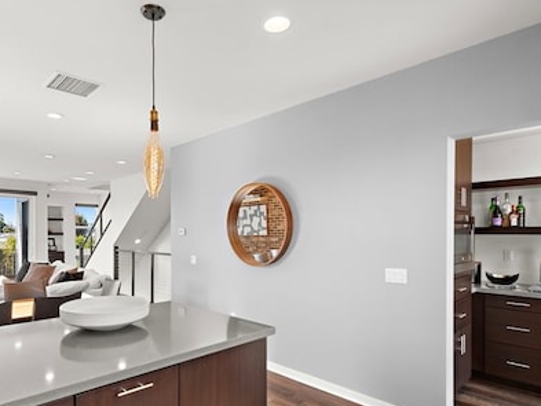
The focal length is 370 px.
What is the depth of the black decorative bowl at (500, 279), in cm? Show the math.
Edge pixels: (485, 277), (519, 278)
Physical size ≈ 32.2 cm
Apparent size = √((519 - 485)² + (278 - 277)²) = 34 px
Depth = focal length · physical size / apparent size = 370 · 32.2 / 34 = 350.4 cm
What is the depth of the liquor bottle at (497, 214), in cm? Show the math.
Edge pixels: (495, 197), (495, 226)
Physical size ≈ 29.1 cm
Apparent size = 226 - 197 = 29 px
Depth = focal length · physical size / apparent size = 370 · 29.1 / 29 = 371.3 cm
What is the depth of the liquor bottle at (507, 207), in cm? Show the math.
Edge pixels: (506, 192), (506, 227)
Physical size ≈ 34.9 cm
Apparent size = 227 - 192 = 35 px
Depth = focal length · physical size / apparent size = 370 · 34.9 / 35 = 368.9 cm
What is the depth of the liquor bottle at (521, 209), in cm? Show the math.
Edge pixels: (520, 195), (521, 227)
Physical size ≈ 31.7 cm
Apparent size = √((521 - 520)² + (227 - 195)²) = 32 px
Depth = focal length · physical size / apparent size = 370 · 31.7 / 32 = 366.5 cm
